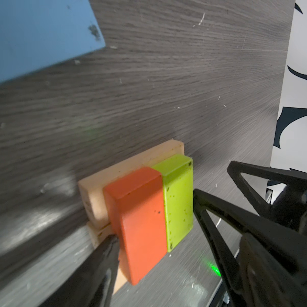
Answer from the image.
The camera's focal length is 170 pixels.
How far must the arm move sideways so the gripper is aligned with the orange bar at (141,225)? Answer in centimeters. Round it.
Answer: 2 to the left
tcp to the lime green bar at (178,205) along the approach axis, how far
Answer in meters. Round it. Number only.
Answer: 0.03
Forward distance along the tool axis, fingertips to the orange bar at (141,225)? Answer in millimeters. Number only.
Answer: 5
